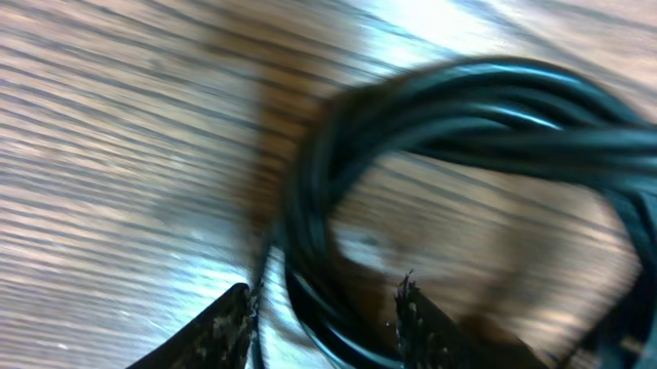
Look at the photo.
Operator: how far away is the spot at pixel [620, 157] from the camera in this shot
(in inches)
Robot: About 3.8 inches.
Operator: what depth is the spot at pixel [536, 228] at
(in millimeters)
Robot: It's roughly 107 millimeters from the lens.
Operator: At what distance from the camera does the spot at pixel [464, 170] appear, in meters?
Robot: About 0.099 meters from the camera.
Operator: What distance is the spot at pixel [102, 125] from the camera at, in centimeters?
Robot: It's 8.8 centimeters away.
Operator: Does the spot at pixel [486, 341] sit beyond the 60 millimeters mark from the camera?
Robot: Yes
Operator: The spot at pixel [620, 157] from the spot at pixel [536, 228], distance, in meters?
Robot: Around 0.030 meters, point to point.
